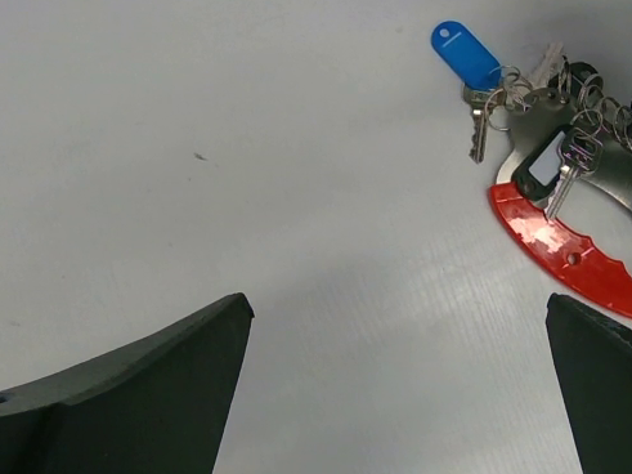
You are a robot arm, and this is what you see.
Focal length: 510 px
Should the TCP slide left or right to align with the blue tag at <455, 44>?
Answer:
right
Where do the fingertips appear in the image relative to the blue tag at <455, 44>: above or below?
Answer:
below
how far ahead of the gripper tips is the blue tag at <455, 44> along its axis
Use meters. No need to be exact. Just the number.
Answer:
0.19
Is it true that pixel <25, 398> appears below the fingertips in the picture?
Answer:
yes
